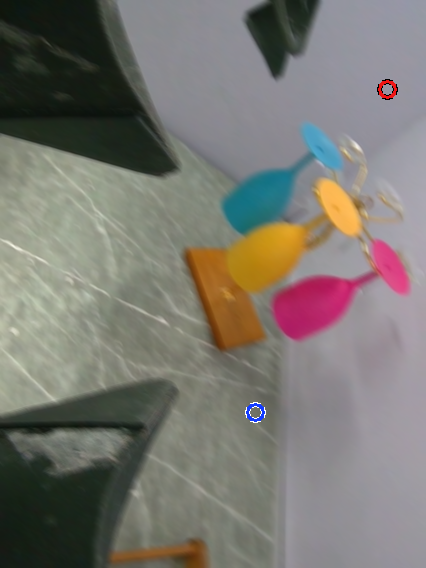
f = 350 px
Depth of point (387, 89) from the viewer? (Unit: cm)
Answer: 74.1 centimeters
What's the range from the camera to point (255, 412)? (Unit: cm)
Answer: 64.2 centimeters
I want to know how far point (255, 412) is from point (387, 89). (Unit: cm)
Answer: 72.7 centimeters
